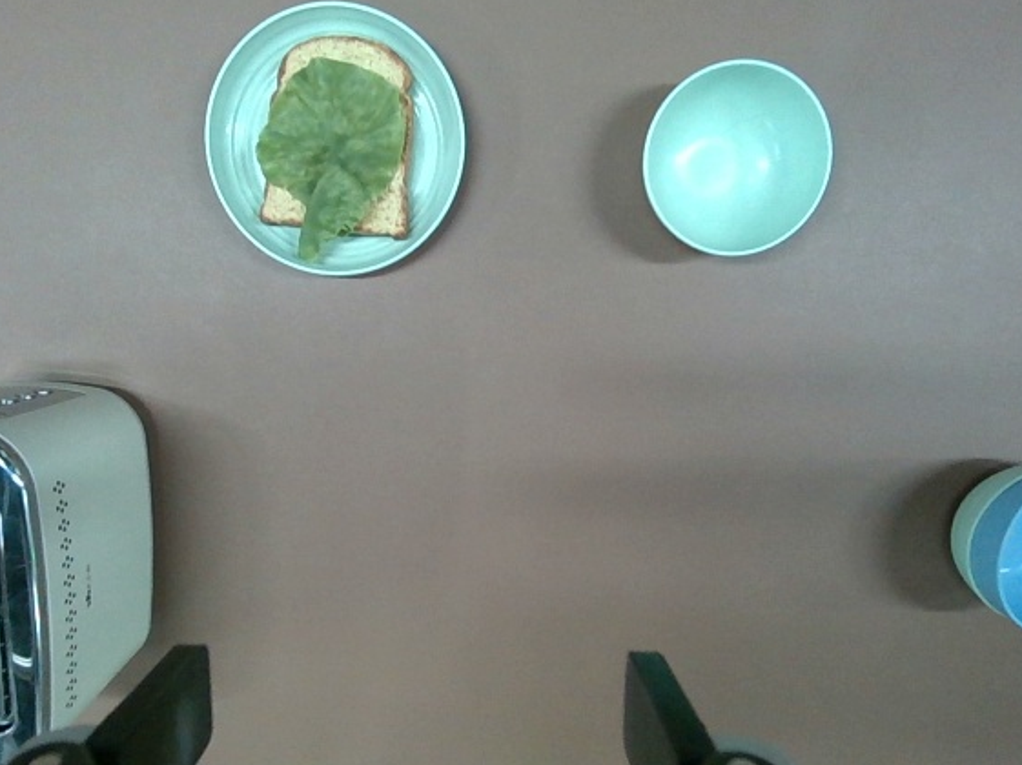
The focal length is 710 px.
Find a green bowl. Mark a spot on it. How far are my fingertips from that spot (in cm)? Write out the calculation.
Where the fingertips would meet: at (418, 690), depth ≈ 16.4 cm
Green bowl: at (738, 150), depth ≈ 54.4 cm
Ahead = object depth − fingertip depth = 54.4 − 16.4 = 38.0 cm
Right of the fingertips ≈ 22.4 cm
Down from the fingertips ≈ -27.4 cm
Straight-line distance = √(ahead² + right² + down²) = √(38.0² + 22.4² + (-27.4)²) = 51.9 cm
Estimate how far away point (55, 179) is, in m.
0.57
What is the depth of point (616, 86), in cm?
54.7
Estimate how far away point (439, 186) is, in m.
0.55
